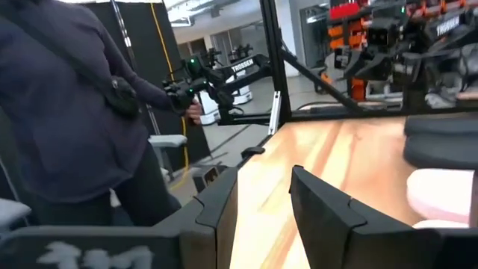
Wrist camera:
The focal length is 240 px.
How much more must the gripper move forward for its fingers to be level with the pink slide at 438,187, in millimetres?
122 millimetres
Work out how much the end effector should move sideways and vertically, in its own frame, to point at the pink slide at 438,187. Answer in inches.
7.9 inches to the right; 3.3 inches down
